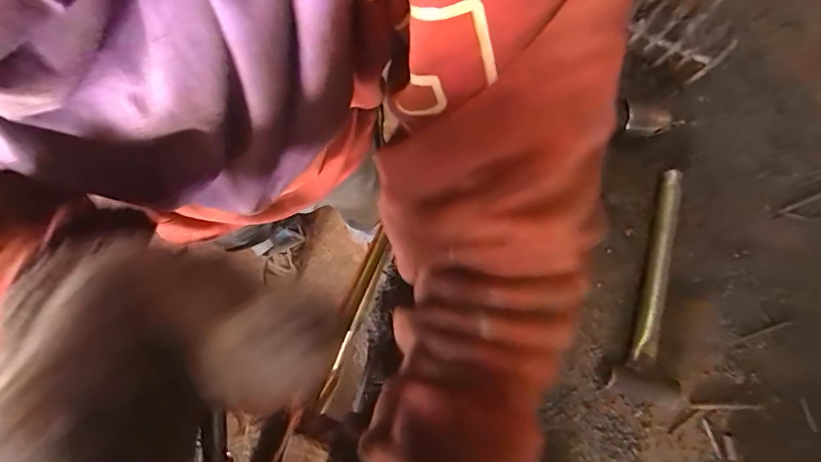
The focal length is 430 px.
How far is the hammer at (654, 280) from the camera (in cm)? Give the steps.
Edges: (681, 172), (622, 394)
Real span parallel to the image plane ≈ 24.2 cm
Span in pixels = √((681 − 622)² + (394 − 172)²) = 230 px
Depth = focal length × real span / span in pixels = 430 × 24.2 / 230 = 45.2 cm
